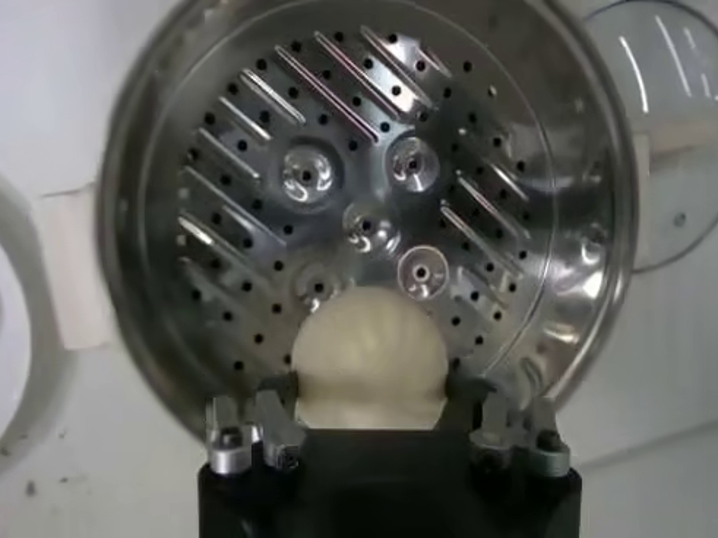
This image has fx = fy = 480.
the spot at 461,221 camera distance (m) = 0.322
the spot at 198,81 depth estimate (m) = 0.264
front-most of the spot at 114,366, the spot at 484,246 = spot at 484,246
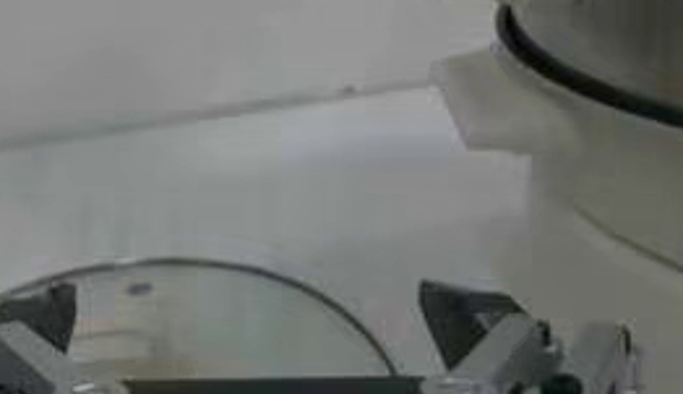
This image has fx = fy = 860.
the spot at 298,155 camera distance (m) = 0.626
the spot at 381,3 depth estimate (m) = 0.687
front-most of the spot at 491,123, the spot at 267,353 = spot at 491,123
